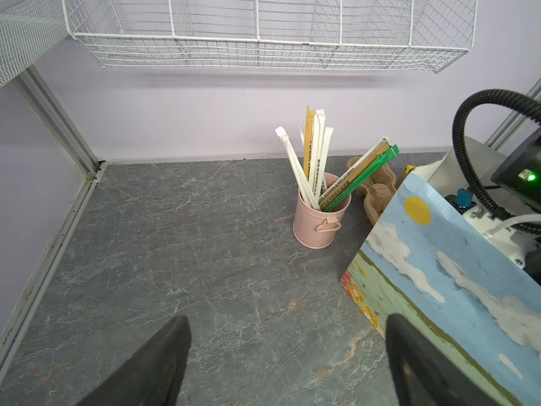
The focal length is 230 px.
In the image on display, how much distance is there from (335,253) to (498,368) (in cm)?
26.3

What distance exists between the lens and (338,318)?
1.271 ft

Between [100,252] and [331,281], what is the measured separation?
17.40 inches

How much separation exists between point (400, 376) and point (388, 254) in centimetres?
23.9

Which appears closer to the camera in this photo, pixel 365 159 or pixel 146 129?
pixel 365 159

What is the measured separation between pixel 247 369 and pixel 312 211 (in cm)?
24.6

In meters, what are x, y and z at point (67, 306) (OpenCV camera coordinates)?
(-0.333, 0.160, 0.399)

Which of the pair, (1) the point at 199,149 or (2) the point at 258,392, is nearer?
(2) the point at 258,392

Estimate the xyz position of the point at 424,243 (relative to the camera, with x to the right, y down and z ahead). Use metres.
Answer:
(0.173, 0.042, 0.246)

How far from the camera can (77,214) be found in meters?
0.508

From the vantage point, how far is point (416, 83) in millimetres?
551

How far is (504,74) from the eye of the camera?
550 mm

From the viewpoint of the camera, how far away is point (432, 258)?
244 mm

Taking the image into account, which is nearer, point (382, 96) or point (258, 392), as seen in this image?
point (258, 392)

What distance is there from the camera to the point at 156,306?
1.308ft

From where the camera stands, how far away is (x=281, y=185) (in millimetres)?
568

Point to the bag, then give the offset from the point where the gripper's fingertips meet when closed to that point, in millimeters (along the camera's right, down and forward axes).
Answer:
(464, 281), offset (196, 26, 131)

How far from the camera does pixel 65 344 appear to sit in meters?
0.367
